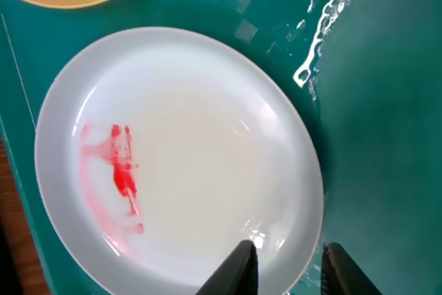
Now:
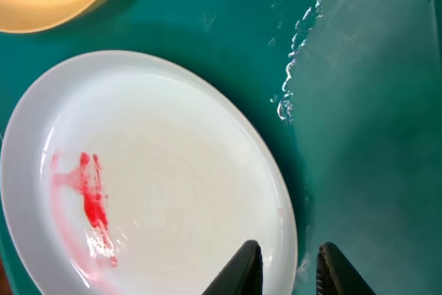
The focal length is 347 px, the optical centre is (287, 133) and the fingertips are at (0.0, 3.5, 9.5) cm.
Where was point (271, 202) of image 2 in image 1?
[297, 169]
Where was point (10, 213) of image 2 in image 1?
[43, 184]
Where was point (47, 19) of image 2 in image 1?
out of view
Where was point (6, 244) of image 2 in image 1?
[36, 214]
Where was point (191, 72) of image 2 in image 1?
[228, 47]
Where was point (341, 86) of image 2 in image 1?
[363, 65]
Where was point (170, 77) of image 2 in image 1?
[206, 52]
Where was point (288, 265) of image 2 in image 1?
[310, 227]
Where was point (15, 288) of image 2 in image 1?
[43, 254]
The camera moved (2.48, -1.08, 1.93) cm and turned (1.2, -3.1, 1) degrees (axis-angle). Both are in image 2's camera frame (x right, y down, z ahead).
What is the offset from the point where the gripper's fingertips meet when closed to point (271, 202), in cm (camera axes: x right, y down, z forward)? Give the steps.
Match in image 1: (297, 169)
Lens distortion: small
Without the rotation = (297, 169) rotated by (-1.2, 3.1, -1) degrees = (317, 176)
Parallax in x = 317 − 271 = 46 px
Pixels from centre = 317 − 287 = 30 px
Depth = (focal length × move right − pixels from centre × move ahead) / parallax = (347 × 2.48 − 30 × 1.93) / 46 = (860.56 − 57.9) / 46 = 802.66 / 46 = 17.4 cm
Right of the camera = (x − centre x) × depth / focal length = (271 − 287) × 17.4 / 347 = -0.8 cm
Down from the camera = (y − centre y) × depth / focal length = (202 − 133) × 17.4 / 347 = 3.5 cm
From the fingertips = (right, down, depth) − fingertips = (-0.8, 3.5, 17.4) − (0.0, 3.5, 9.5) = (-0.8, 0.0, 7.9) cm
Between the fingers? no
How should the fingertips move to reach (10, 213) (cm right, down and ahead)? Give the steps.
Match in image 1: (43, 184)
Lens distortion: small
Without the rotation = (43, 184) rotated by (-1.2, 3.1, -1) degrees = (70, 193)
Parallax in x = 70 − 10 = 60 px
Pixels from centre = 70 − 287 = -217 px
Depth = (focal length × move right − pixels from centre × move ahead) / parallax = (347 × 2.48 − (-217) × 1.93) / 60 = (860.56 − (-418.81)) / 60 = 1279.37 / 60 = 21.3 cm
Right of the camera ≈ -17.3 cm
Down from the camera ≈ 5.0 cm
From the fingertips = (right, down, depth) − fingertips = (-17.3, 5.0, 21.3) − (0.0, 3.5, 9.5) = (-17.3, 1.5, 11.8) cm
Between the fingers? no
